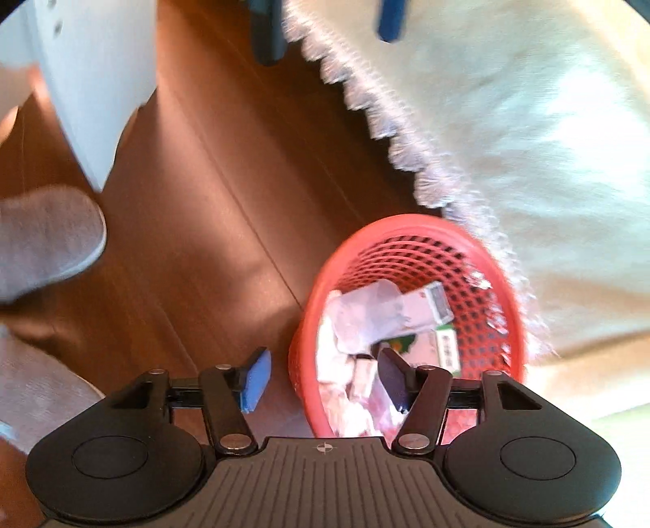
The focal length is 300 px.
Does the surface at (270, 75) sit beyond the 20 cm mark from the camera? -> yes
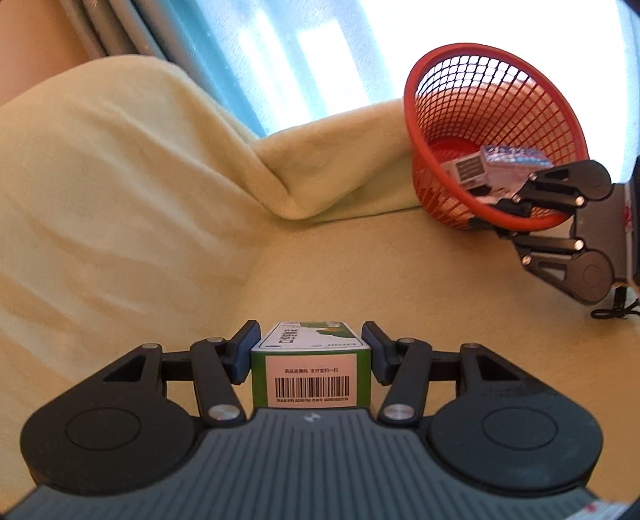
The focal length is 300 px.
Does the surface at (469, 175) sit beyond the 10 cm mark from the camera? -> yes
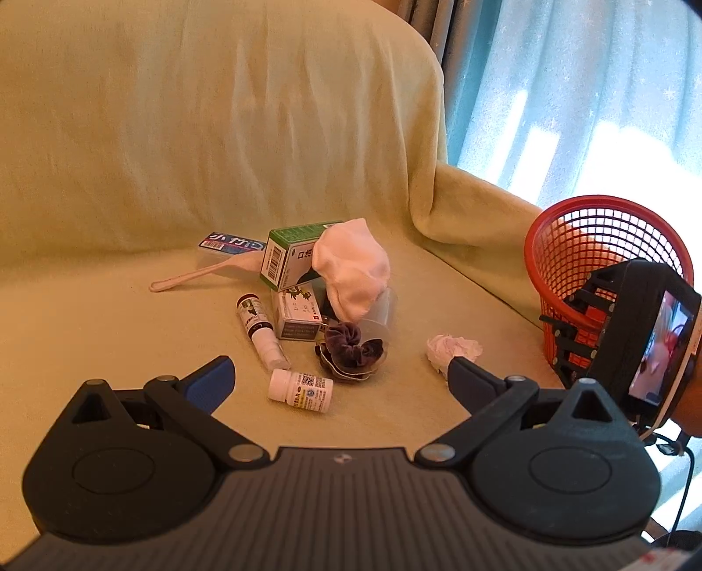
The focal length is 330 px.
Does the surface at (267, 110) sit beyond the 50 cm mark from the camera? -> no
